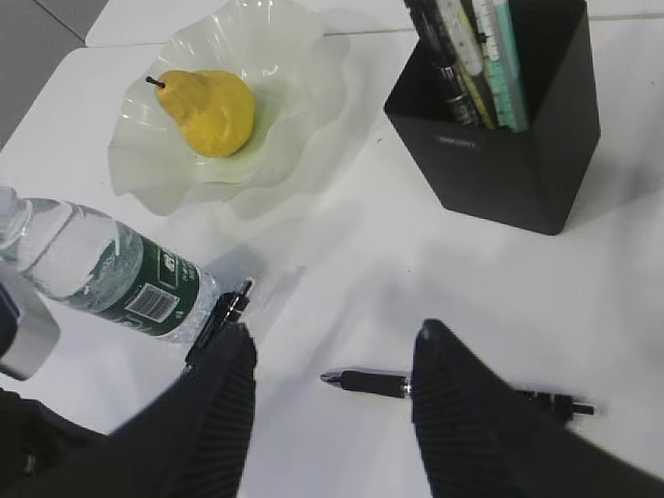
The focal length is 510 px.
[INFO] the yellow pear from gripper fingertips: 33.1 cm.
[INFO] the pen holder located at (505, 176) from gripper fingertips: 15.9 cm.
